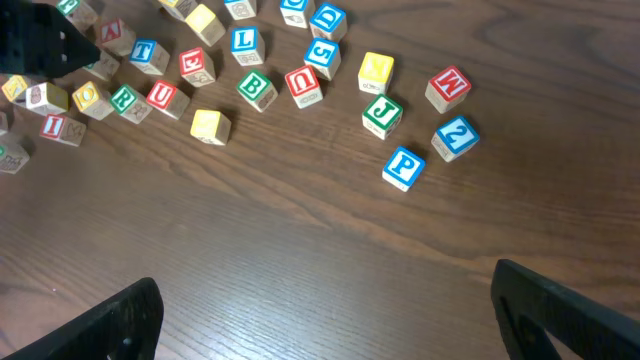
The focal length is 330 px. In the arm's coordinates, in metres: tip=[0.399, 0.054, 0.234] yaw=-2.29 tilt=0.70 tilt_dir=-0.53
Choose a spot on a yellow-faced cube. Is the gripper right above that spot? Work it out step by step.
Yellow-faced cube: at (212, 124)
Spot straight below the gripper: (354, 274)
Gap right in the picture ~ -0.149 m
Gap up in the picture ~ 0.155 m
Picture right, in the arm's axes = (cos(yaw), sin(yaw)) = (cos(-2.29), sin(-2.29)) = (-0.659, -0.752)
Picture up, in the arm's axes = (-sin(yaw), cos(yaw)) = (0.752, -0.659)
Move = gap right * picture right + gap up * picture up = -0.149 * (-0.659, -0.752) + 0.155 * (0.752, -0.659) = (0.215, 0.010) m
Goal = tip + move = (0.399, 0.054) + (0.215, 0.010) = (0.614, 0.064) m
Length of the move = sqrt(0.215**2 + 0.010**2) = 0.215 m
Lined up (within 0.02 m)? 0.215 >= 0.02, so no
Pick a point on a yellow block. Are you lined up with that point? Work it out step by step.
Yellow block: at (376, 69)
Spot straight below the gripper: (354, 274)
Gap right in the picture ~ 0.029 m
Gap up in the picture ~ 0.204 m
Picture right, in the arm's axes = (cos(yaw), sin(yaw)) = (cos(-2.29), sin(-2.29)) = (-0.659, -0.752)
Picture up, in the arm's axes = (-sin(yaw), cos(yaw)) = (0.752, -0.659)
Move = gap right * picture right + gap up * picture up = 0.029 * (-0.659, -0.752) + 0.204 * (0.752, -0.659) = (0.134, -0.156) m
Goal = tip + move = (0.399, 0.054) + (0.134, -0.156) = (0.533, -0.102) m
Length of the move = sqrt(0.134**2 + (-0.156)**2) = 0.206 m
Lined up (within 0.02 m)? 0.206 >= 0.02, so no
